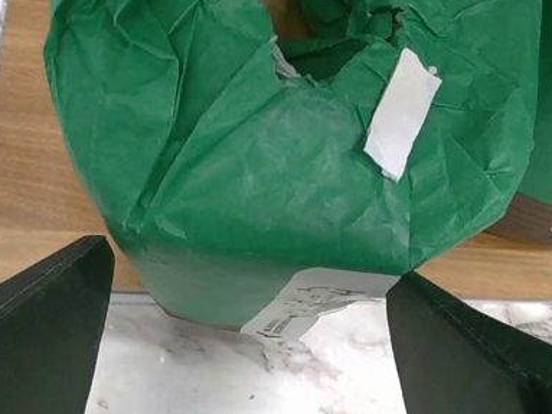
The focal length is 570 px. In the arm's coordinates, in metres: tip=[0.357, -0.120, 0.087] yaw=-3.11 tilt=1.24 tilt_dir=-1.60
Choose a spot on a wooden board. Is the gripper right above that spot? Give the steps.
Wooden board: pixel (35, 208)
Where the gripper would land: (237, 282)
Error right in the image ≈ -0.066 m
Error up in the image ≈ 0.037 m
Image right, in the arm's axes = (cos(yaw), sin(yaw)) = (cos(-3.11), sin(-3.11)) = (-1.000, -0.032)
Image up, in the arm's axes = (-sin(yaw), cos(yaw)) = (0.032, -1.000)
Move = error right × image right + error up × image up = -0.066 × (-1.000, -0.032) + 0.037 × (0.032, -1.000) = (0.067, -0.035) m
New position = tip + move = (0.357, -0.120) + (0.067, -0.035) = (0.424, -0.155) m
Length of the move = √(0.067² + (-0.035)²) = 0.076 m
Lined up (within 0.02 m)? 0.076 ≥ 0.02, so no
